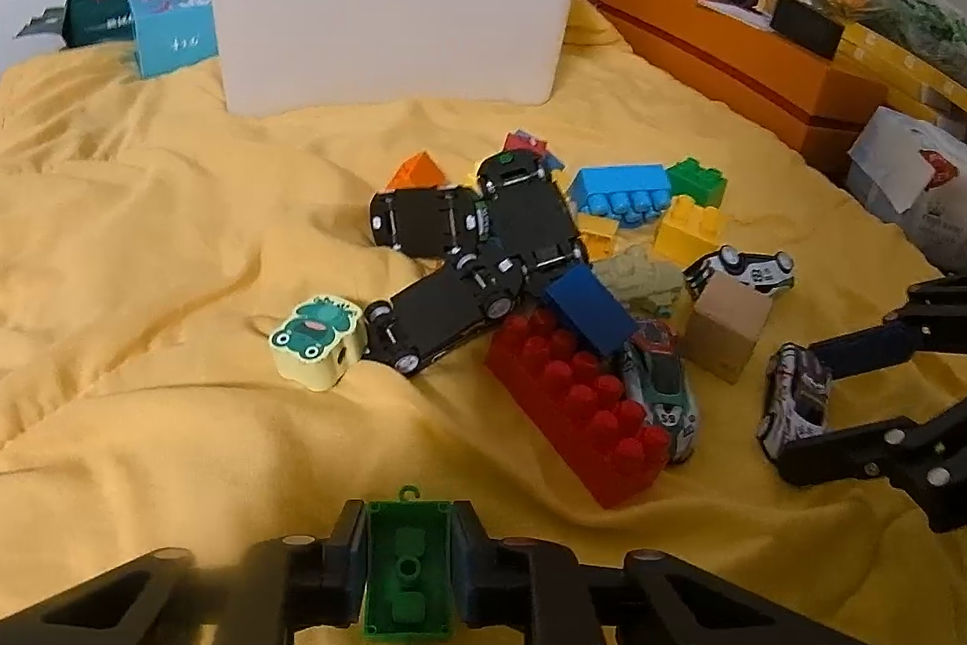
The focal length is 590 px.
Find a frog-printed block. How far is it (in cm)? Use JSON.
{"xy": [317, 335], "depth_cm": 19.9}
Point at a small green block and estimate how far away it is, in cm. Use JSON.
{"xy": [408, 572], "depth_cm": 13.8}
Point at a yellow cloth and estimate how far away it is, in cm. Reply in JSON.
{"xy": [93, 294], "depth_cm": 23.3}
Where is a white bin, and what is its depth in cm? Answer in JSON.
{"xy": [392, 5], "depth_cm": 31.8}
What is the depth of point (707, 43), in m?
0.43
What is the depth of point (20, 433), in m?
0.18
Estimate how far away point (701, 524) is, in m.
0.17
